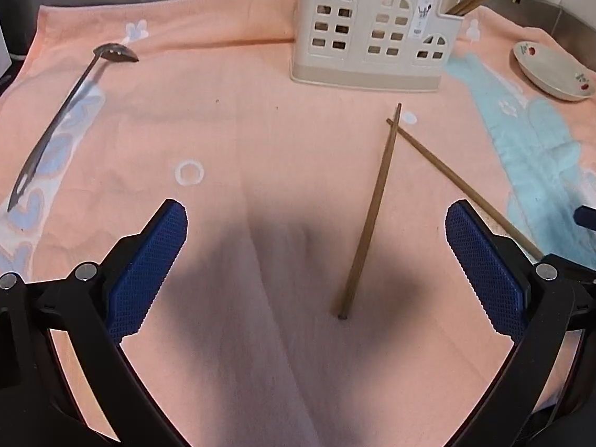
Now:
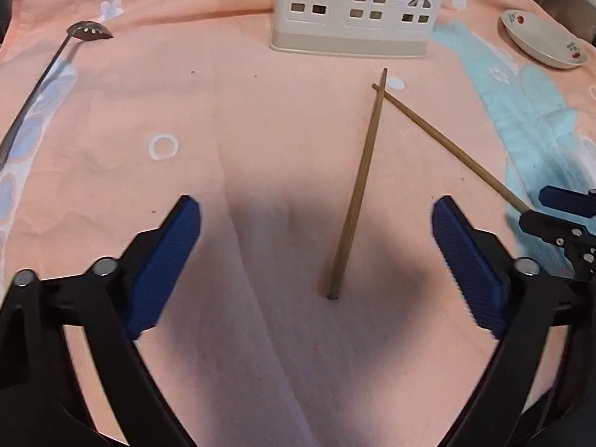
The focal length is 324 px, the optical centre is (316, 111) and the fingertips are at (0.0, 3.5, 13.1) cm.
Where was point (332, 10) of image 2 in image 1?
[351, 46]
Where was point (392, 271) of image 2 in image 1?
[398, 296]
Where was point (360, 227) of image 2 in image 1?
[370, 256]
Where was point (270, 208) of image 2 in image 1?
[289, 238]
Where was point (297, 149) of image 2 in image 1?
[315, 181]
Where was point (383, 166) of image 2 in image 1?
[393, 199]
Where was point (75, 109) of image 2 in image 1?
[103, 131]
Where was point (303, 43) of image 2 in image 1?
[322, 76]
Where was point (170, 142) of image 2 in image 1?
[196, 168]
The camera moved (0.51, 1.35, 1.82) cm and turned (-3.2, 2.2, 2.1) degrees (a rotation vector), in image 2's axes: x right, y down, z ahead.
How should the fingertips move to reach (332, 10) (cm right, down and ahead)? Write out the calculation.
Match in image 1: (351, 46)
Lens distortion: too large to triangulate
Depth ≈ 32.3 cm
Right of the camera ≈ 1.6 cm
Down from the camera ≈ -10.4 cm
From the fingertips = (right, down, depth) − fingertips = (1.6, -10.4, 32.3) − (0.0, 3.5, 13.1) = (1.6, -13.9, 19.2) cm
Between the fingers? no
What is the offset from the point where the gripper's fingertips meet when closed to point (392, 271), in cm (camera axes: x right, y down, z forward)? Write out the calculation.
Match in image 1: (398, 296)
Lens distortion: too large to triangulate
Depth ≈ 17.9 cm
Right of the camera ≈ 4.8 cm
Down from the camera ≈ 9.9 cm
From the fingertips = (right, down, depth) − fingertips = (4.8, 9.9, 17.9) − (0.0, 3.5, 13.1) = (4.8, 6.4, 4.8) cm
Between the fingers? no
